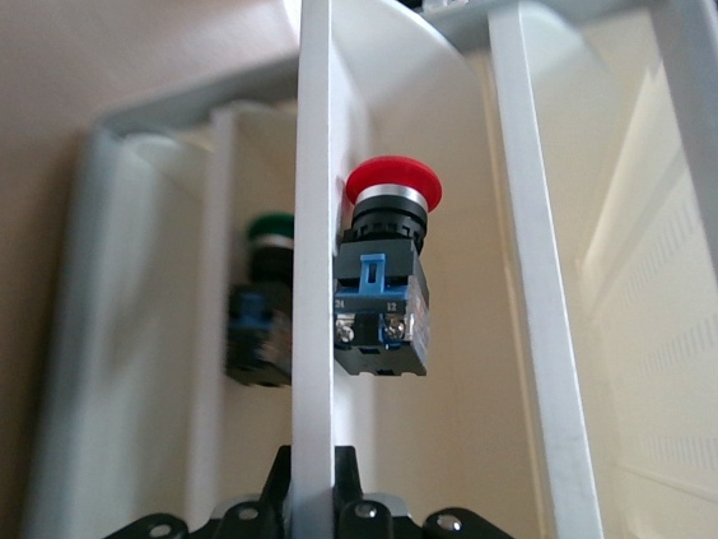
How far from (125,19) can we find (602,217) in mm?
345

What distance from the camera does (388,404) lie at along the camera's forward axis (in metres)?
0.233

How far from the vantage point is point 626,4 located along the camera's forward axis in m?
0.202

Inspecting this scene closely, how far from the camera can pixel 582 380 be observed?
0.426m

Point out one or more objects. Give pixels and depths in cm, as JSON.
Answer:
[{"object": "green-capped button", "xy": [261, 301], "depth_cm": 21.3}]

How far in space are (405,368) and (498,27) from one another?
0.138 m

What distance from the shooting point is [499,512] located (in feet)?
1.009

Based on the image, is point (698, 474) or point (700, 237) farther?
point (698, 474)

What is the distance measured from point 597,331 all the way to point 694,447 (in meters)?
0.176

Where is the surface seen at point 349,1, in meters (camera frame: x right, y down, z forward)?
(-0.004, -0.101, 0.190)

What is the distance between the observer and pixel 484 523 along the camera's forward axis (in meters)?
0.109

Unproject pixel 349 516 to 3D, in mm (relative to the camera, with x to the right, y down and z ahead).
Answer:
(-2, 57, 112)

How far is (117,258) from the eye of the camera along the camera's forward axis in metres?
0.249

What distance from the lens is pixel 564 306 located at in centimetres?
15.7

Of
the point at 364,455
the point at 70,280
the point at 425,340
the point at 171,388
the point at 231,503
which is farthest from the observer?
the point at 171,388

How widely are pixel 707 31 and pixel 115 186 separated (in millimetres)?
266

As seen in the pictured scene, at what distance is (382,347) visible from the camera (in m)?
0.152
